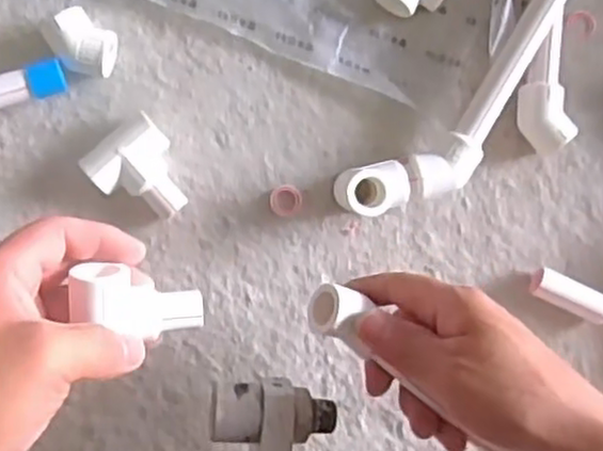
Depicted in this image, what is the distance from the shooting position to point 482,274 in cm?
53.3

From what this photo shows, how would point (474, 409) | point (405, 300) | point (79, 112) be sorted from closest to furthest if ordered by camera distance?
point (474, 409) → point (405, 300) → point (79, 112)

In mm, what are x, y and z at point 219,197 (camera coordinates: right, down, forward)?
(-56, -19, 513)

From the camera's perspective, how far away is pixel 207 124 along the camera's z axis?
1.681 ft

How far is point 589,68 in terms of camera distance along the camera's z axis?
540 millimetres

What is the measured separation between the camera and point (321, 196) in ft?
1.71

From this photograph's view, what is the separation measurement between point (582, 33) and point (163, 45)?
0.965 ft

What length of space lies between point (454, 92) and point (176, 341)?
0.836 feet

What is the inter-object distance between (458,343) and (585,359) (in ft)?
0.64

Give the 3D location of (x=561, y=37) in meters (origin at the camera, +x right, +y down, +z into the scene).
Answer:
(0.178, -0.128, 0.518)

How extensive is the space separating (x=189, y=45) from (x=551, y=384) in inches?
12.25

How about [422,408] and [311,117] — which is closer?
[422,408]

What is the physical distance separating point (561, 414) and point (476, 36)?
274mm

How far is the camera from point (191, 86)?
510 mm

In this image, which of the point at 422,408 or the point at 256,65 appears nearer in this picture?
the point at 422,408

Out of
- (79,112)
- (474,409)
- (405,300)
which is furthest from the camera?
(79,112)

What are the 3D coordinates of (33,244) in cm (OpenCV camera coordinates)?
(-12.5, 0.9, 35.0)

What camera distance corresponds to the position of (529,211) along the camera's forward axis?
53.6 centimetres

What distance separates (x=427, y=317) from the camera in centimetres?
41.8

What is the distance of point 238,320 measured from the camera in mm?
516

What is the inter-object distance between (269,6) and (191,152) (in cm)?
11.2

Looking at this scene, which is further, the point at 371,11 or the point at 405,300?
the point at 371,11

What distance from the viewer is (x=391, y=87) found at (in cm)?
51.7
